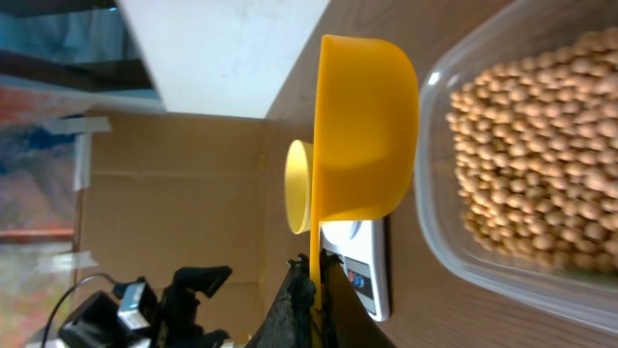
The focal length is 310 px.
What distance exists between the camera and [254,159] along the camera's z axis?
118.5 centimetres

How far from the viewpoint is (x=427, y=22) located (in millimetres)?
291

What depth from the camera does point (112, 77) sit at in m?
0.995

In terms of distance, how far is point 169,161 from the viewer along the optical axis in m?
1.099

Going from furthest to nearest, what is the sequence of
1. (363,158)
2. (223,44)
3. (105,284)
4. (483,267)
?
(105,284) > (223,44) > (483,267) > (363,158)

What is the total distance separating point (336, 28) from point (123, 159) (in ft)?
2.925

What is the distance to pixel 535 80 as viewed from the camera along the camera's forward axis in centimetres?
14.1

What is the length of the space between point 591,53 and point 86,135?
1.253 m

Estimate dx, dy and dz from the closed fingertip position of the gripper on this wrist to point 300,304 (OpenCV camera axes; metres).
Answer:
(-0.001, -0.006, -0.026)

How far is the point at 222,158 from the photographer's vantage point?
1151 millimetres

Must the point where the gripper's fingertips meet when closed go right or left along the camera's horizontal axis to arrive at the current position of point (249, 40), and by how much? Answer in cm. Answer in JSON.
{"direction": "left", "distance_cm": 12.0}

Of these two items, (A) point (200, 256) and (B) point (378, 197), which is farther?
(A) point (200, 256)

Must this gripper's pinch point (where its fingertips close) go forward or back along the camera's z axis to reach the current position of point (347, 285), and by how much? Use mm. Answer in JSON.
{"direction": "back", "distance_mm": 20}

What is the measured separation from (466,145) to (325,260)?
124 millimetres

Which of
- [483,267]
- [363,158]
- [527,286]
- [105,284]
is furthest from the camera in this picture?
[105,284]

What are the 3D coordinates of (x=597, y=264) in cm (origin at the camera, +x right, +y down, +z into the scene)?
(10.6, 3.4, 11.3)

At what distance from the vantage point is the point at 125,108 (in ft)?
3.535

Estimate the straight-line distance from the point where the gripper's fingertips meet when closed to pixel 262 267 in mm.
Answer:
1102

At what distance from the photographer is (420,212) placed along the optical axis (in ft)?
0.577

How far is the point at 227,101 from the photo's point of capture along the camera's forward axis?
102.9 centimetres

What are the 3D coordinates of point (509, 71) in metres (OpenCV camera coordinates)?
(0.096, -0.048, 0.147)

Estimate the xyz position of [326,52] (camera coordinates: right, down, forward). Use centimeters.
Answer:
(0.6, -3.6, 9.3)

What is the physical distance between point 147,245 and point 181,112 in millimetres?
473

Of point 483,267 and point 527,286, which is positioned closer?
point 527,286

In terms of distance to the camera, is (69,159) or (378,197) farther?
(69,159)

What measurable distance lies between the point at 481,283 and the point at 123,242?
1.135m

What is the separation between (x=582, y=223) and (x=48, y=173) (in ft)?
4.232
